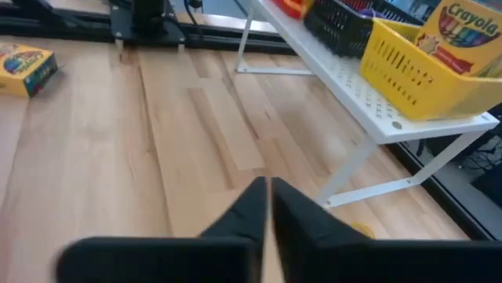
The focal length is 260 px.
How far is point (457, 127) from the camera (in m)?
0.27
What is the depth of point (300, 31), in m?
0.34
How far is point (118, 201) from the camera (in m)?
0.26
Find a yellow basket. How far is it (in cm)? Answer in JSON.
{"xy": [433, 93], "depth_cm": 22.1}
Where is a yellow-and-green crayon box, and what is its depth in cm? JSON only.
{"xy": [28, 67], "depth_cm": 31.5}
